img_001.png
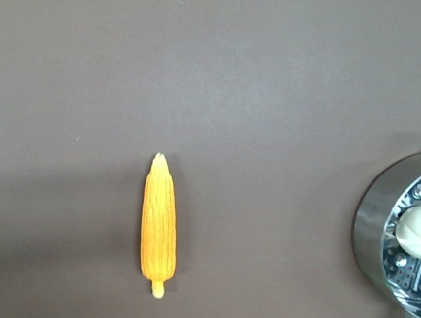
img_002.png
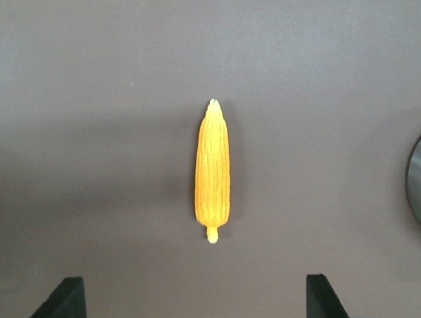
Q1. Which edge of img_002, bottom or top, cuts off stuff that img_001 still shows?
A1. Top

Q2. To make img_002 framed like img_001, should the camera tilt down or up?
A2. Up

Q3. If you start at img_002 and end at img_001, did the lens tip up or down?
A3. Up

